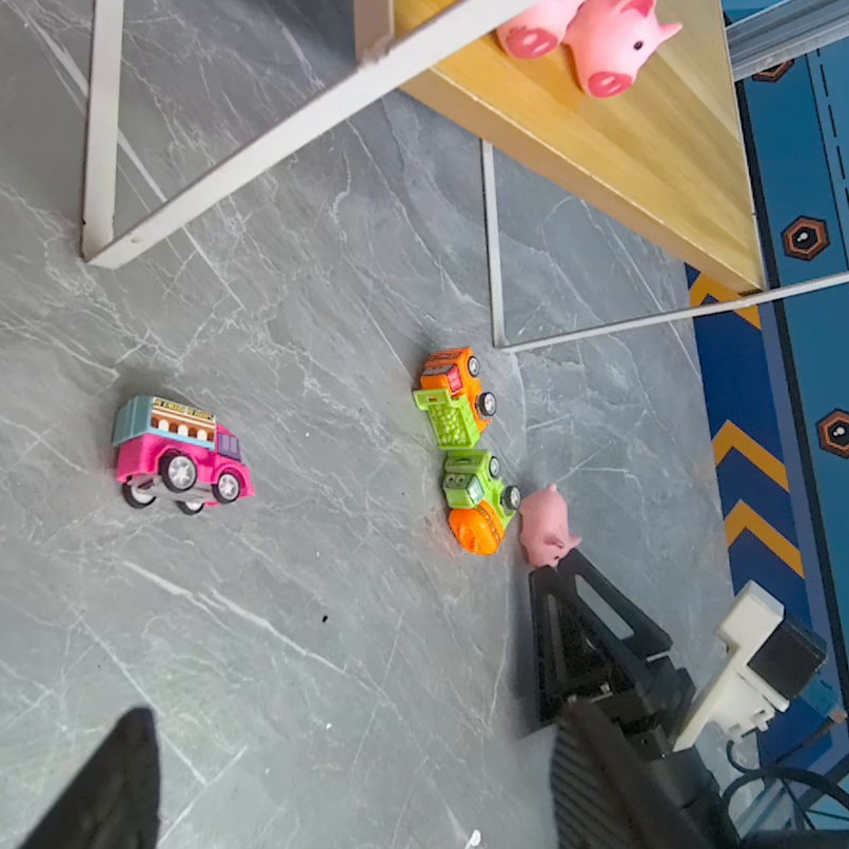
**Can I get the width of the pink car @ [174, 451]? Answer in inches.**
Approximately 1.3 in.

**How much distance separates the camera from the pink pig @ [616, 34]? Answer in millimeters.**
Approximately 219 mm.

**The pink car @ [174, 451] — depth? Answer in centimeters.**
Approximately 25.6 cm.

